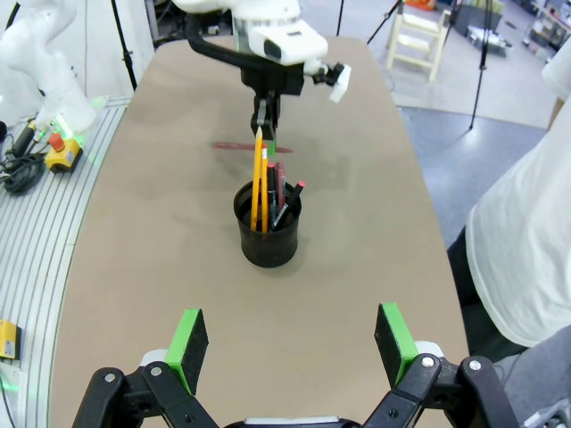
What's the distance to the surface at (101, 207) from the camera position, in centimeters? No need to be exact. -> ~50 cm.
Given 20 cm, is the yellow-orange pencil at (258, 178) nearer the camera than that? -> No.
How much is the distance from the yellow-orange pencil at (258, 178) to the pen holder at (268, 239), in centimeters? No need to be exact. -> ~8 cm.
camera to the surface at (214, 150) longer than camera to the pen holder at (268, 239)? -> Yes.
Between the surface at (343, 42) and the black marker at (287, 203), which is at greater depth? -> The surface at (343, 42).
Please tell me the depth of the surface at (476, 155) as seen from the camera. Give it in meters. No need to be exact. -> ~1.96 m.
